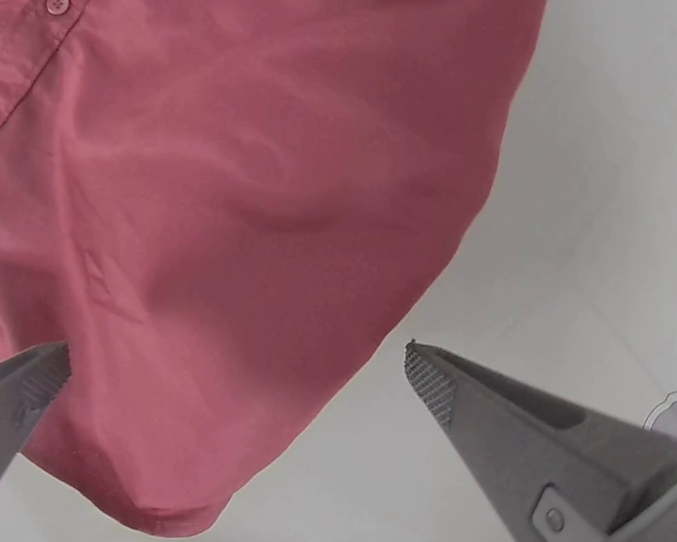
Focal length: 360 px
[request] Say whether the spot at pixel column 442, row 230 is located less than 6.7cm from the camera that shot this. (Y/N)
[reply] N
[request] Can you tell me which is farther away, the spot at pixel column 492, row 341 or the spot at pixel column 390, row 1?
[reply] The spot at pixel column 492, row 341 is the farther one.
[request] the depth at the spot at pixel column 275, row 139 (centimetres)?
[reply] The camera is 10.4cm from the spot at pixel column 275, row 139.
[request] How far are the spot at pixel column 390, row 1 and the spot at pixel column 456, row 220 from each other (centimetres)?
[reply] 7.4cm
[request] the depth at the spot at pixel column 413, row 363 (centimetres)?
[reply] About 10.5cm.
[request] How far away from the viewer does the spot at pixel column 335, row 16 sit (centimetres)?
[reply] Looks like 10.0cm.
